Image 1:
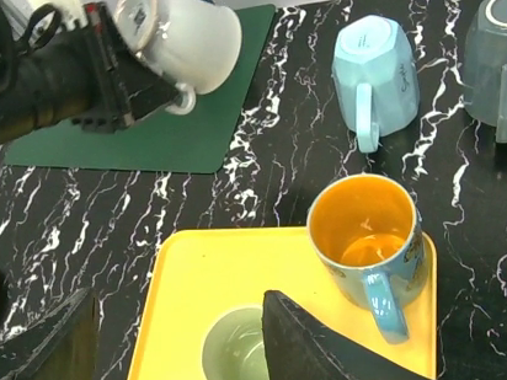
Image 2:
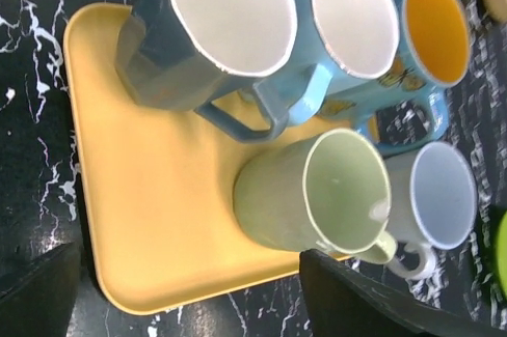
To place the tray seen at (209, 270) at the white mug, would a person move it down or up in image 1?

Up

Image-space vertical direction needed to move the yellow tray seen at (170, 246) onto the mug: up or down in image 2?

Up

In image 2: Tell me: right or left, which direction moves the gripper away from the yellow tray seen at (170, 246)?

Right

